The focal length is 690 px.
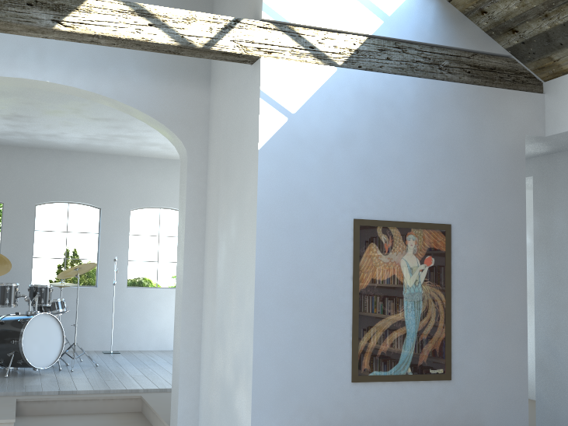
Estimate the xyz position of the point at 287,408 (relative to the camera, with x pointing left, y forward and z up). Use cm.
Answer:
(-2, 428, -121)

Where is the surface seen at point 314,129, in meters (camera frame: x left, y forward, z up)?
(-0.20, 4.49, 0.54)

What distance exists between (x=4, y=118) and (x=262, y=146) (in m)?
4.87

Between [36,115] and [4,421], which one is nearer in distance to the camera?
[4,421]

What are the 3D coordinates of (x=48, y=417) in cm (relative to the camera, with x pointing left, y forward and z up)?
(219, 635, -191)

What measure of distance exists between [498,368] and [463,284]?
633 millimetres

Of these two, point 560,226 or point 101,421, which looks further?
point 101,421

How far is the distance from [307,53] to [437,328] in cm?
203

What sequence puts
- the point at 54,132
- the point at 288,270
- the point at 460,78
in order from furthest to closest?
the point at 54,132 > the point at 460,78 > the point at 288,270

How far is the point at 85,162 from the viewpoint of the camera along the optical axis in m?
10.2

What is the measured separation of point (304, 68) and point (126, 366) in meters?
5.37

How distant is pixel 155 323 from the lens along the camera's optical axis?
1040 cm

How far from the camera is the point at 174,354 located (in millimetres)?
5523

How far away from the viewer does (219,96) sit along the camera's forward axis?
17.4 ft

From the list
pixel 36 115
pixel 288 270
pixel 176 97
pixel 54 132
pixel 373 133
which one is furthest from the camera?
pixel 54 132

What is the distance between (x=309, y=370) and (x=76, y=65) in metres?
2.88

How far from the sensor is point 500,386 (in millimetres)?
4845

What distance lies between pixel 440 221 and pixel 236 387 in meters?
1.77

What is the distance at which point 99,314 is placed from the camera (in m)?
10.1

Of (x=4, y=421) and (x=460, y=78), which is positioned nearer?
(x=460, y=78)

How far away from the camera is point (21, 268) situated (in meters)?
9.76

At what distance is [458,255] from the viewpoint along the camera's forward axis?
480 cm

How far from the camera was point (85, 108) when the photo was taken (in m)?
7.40
